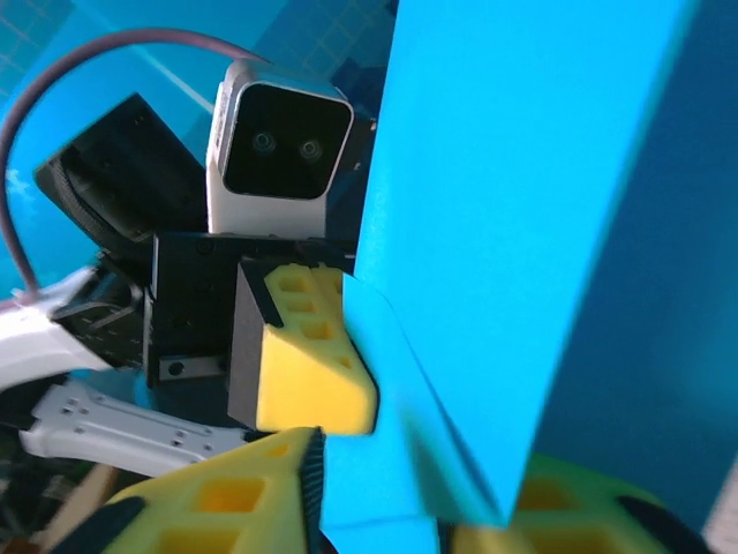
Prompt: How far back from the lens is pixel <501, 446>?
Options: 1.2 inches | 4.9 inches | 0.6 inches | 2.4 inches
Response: 2.4 inches

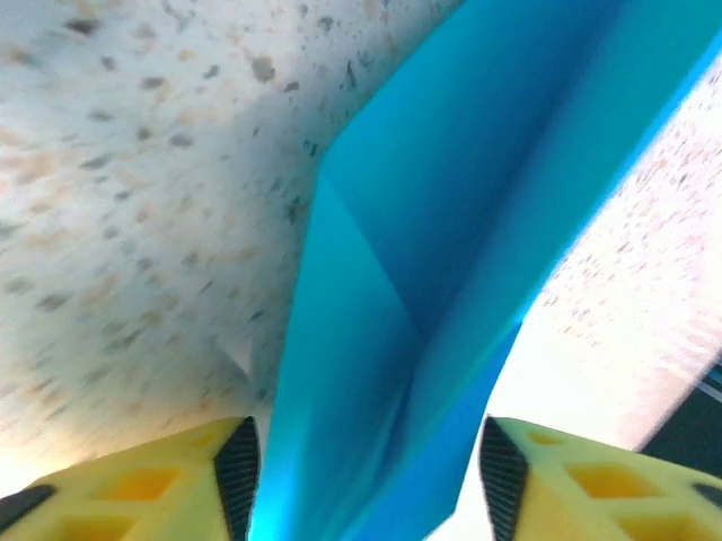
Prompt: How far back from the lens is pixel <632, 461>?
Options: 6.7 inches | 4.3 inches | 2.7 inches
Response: 2.7 inches

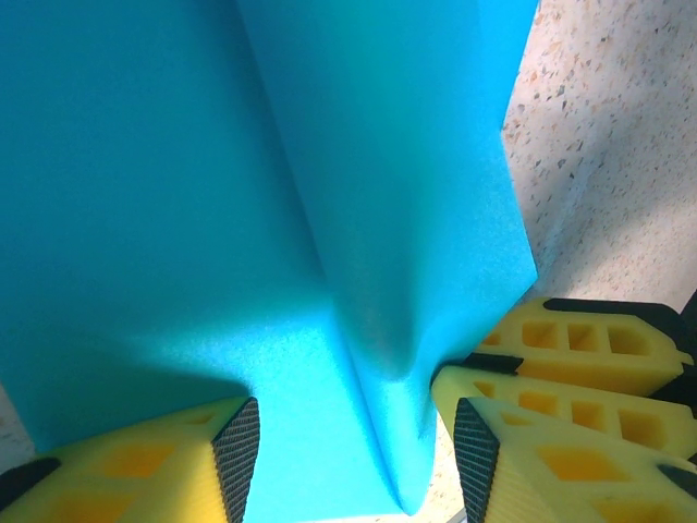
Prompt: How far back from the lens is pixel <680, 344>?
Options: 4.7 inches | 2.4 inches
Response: 4.7 inches

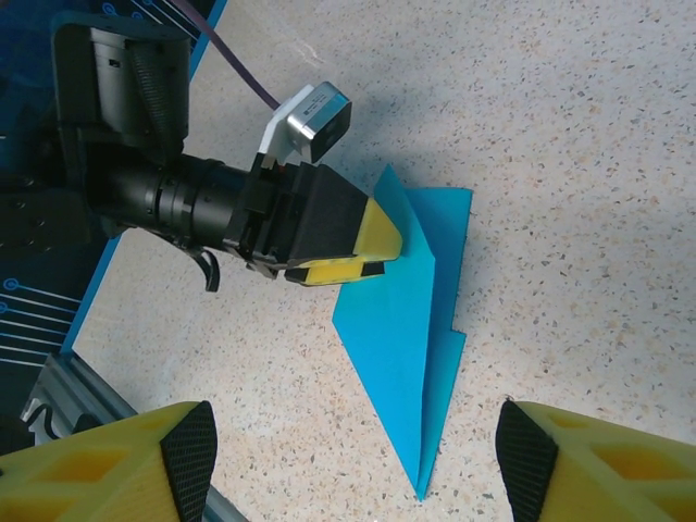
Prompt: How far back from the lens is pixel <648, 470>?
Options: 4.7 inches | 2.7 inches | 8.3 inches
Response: 2.7 inches

